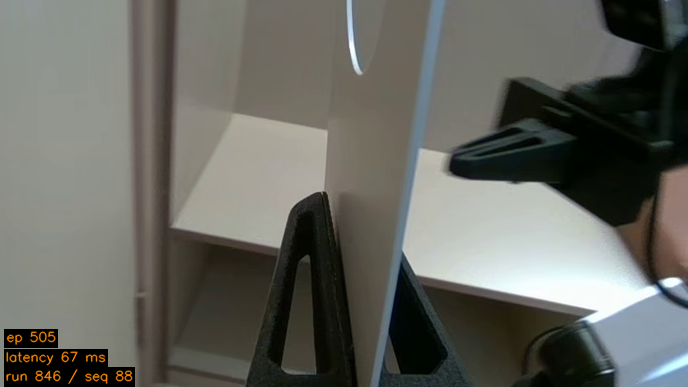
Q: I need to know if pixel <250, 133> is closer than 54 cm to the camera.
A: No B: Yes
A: A
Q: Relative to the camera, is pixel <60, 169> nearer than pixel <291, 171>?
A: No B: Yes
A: B
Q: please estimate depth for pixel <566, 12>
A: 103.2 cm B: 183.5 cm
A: A
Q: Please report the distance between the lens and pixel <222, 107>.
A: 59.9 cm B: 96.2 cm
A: B
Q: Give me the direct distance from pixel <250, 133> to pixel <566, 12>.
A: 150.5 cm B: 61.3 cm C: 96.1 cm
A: B
